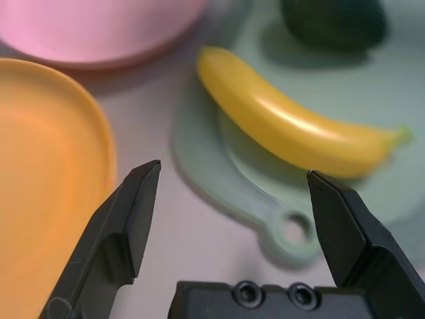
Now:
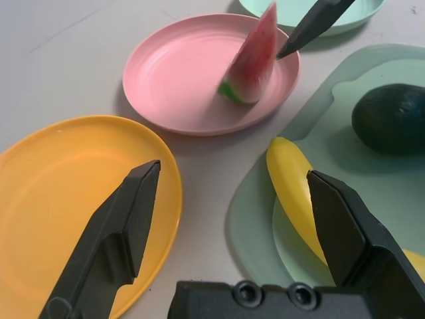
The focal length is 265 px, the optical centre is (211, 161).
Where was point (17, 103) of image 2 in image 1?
out of view
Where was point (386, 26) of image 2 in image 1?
out of view
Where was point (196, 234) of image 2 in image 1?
hidden
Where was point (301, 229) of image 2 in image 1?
[259, 127]
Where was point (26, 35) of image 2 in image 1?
out of view
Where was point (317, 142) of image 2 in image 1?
[249, 43]
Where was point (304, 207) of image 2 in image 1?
[258, 100]
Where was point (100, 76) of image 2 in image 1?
out of view
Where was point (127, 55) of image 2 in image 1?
out of view
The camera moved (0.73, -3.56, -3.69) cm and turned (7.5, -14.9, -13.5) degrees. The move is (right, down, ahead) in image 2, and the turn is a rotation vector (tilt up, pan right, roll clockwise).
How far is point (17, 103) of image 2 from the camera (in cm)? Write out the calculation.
Match in image 1: out of view, so can't triangulate
Depth ≈ 33.4 cm
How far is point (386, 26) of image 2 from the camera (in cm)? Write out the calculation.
Match in image 1: out of view, so can't triangulate
Depth ≈ 32.4 cm
